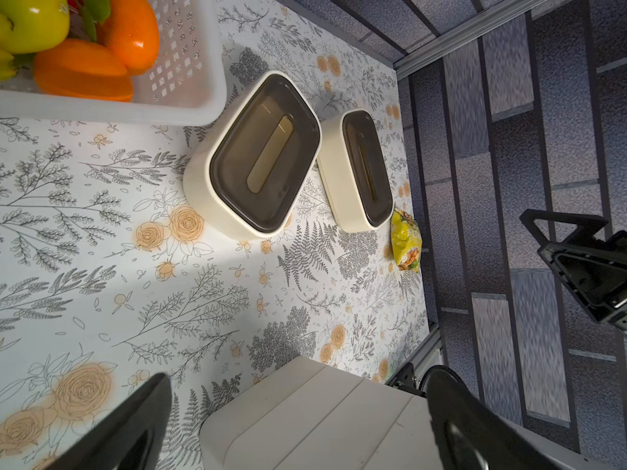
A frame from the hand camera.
Question: Does the point at (584, 435) sit beyond the 30 centimeters mark from the camera? (Y/N)
Answer: Y

Question: Relative to the camera, is the point at (464, 324) farther off than the point at (357, 388)? (Y/N)
Answer: Y

Question: So which is further, the point at (370, 238) or the point at (323, 225)?
Answer: point at (370, 238)

